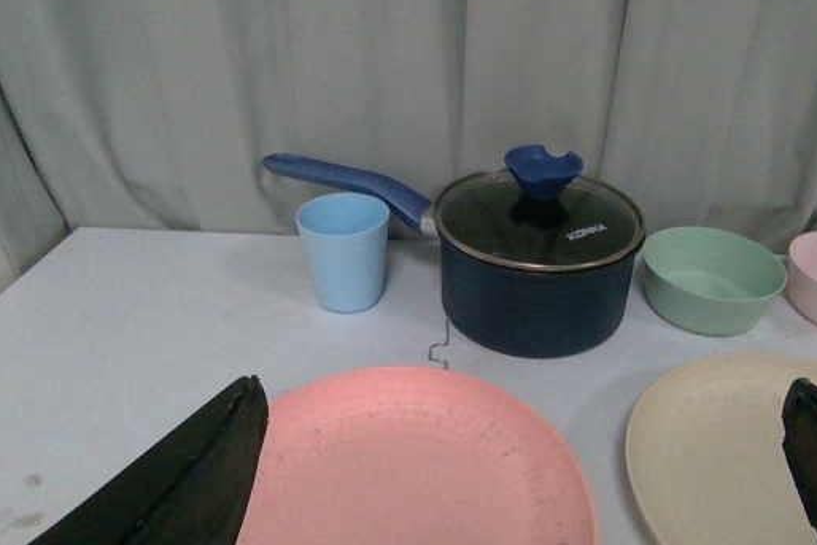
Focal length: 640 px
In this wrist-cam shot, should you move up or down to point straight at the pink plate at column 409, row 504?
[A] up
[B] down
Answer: [B]
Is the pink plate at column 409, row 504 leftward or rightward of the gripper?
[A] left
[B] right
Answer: [A]
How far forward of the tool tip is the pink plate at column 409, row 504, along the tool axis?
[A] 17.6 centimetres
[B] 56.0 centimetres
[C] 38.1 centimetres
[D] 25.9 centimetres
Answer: [A]
